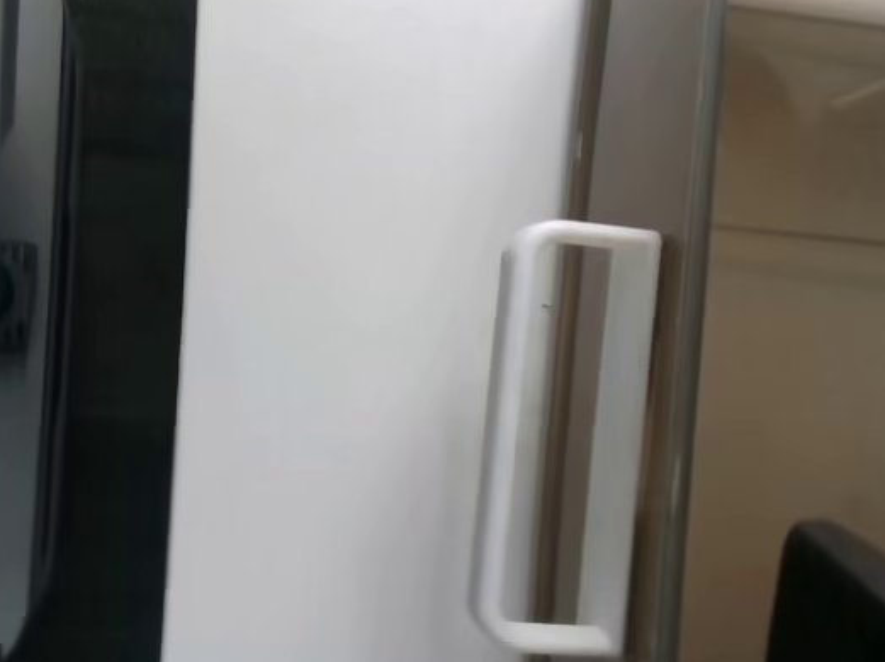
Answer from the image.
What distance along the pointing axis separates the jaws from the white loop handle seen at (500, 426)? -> 4.1 inches
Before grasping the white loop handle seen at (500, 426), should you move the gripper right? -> yes
